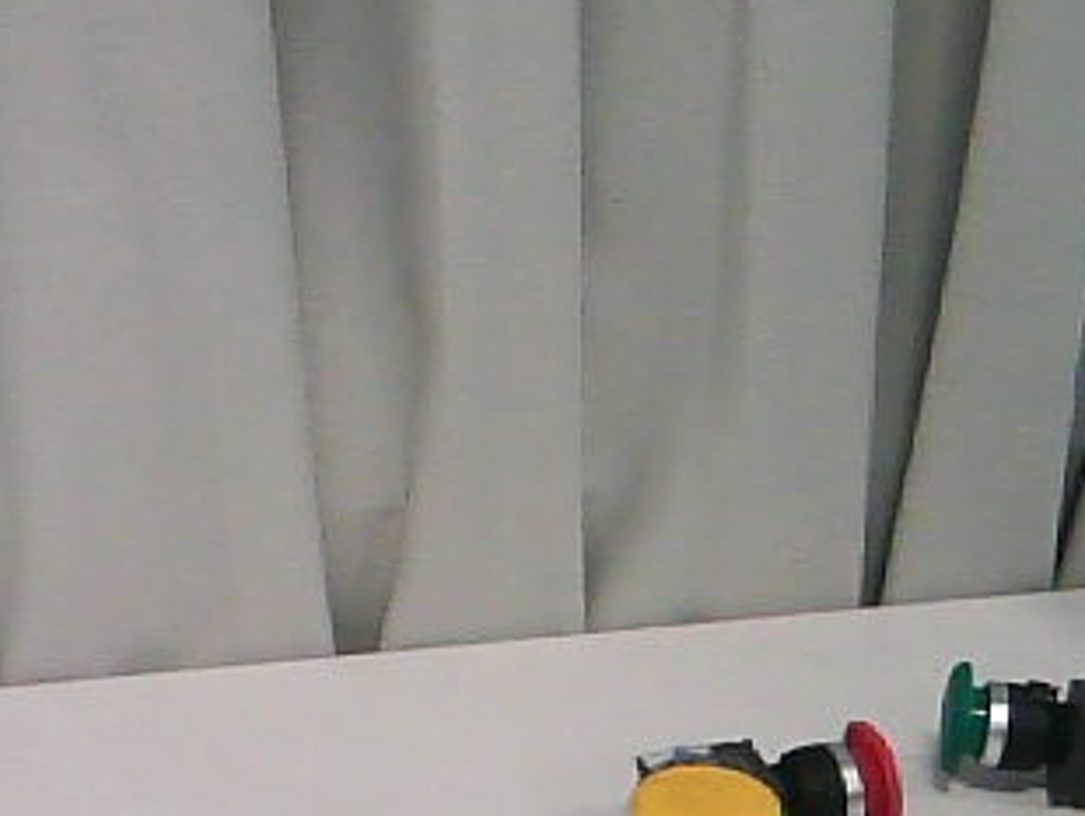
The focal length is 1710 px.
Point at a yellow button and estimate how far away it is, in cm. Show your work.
Position in the image: (705, 810)
Edge pixels: (631, 812), (782, 812)
Size in the image = 782 - 631 = 151 px
Real size ≈ 3.7 cm
Distance from the camera = focal length · real size / size in the image = 1710 · 3.7 / 151 = 41.9 cm
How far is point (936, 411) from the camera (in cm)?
67.2
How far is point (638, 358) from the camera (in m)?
0.664
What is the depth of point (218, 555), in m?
0.658
